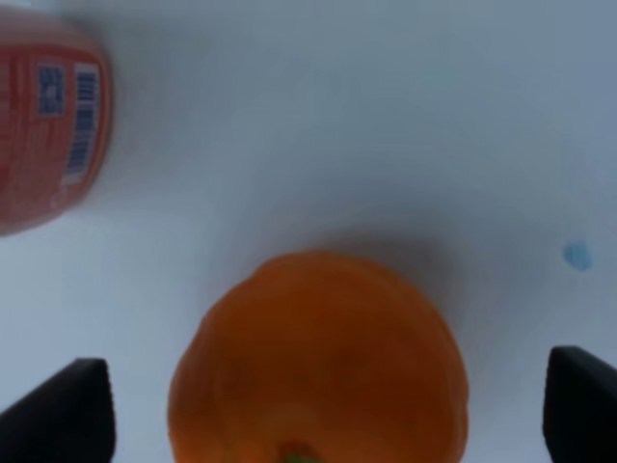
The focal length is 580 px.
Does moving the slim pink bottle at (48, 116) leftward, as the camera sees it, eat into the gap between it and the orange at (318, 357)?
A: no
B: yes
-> A
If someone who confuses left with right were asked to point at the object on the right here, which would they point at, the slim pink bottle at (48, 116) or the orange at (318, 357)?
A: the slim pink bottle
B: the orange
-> A
